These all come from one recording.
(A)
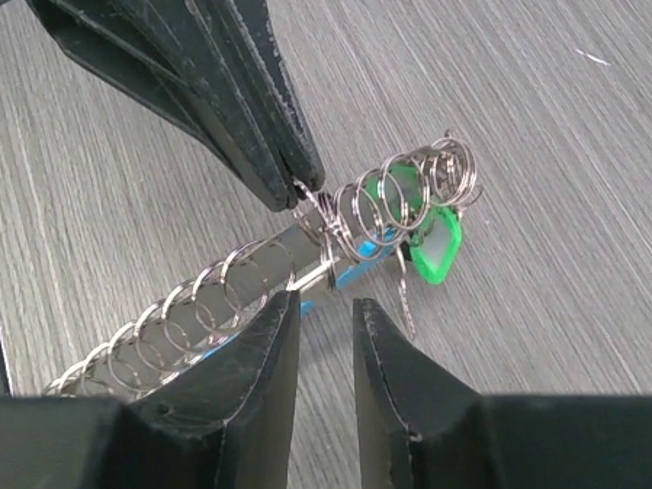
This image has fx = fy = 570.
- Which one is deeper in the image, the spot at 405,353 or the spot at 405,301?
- the spot at 405,301
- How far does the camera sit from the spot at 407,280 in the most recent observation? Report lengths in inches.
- about 11.5 inches
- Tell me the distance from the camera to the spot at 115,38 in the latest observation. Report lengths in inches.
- about 5.2 inches
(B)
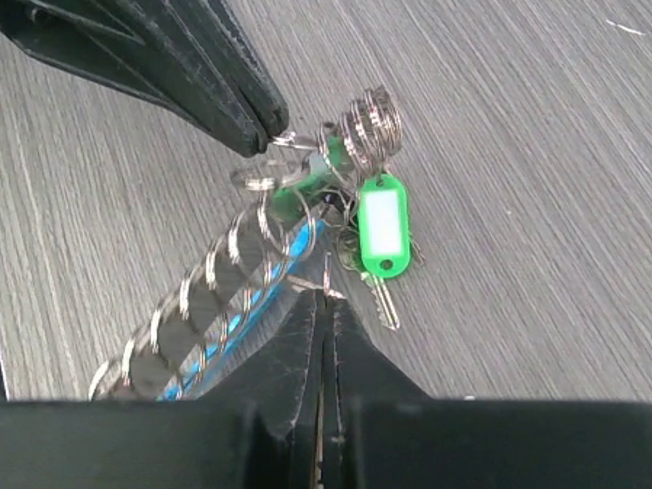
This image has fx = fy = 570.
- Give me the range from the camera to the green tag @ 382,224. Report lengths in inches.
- about 9.5 inches
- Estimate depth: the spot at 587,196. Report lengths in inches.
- about 11.3 inches
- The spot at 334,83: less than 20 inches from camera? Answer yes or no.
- yes
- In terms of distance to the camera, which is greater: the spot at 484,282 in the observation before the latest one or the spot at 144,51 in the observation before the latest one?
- the spot at 484,282 in the observation before the latest one
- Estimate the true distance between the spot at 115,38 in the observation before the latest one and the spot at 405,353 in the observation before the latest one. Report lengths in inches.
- about 3.9 inches
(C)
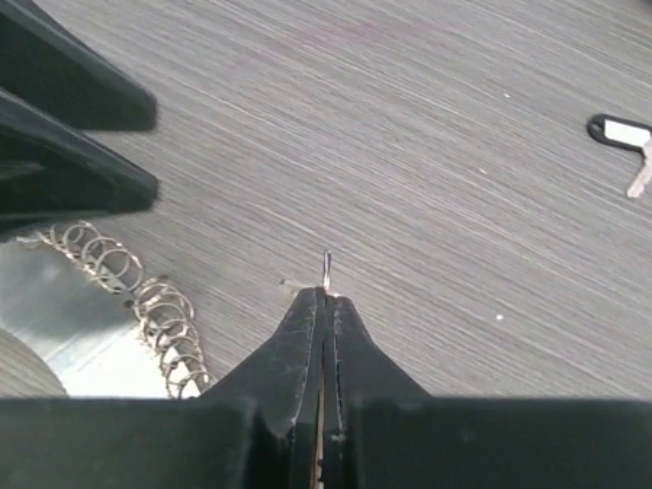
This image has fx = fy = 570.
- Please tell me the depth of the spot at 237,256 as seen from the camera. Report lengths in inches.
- about 11.8 inches
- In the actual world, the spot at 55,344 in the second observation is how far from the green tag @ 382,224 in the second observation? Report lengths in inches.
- about 6.2 inches
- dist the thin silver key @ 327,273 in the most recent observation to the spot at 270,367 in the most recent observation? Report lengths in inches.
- about 7.9 inches
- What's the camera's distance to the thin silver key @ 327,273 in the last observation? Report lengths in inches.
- about 11.6 inches
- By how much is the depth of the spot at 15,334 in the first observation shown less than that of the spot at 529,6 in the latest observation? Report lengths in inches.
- 5.3 inches
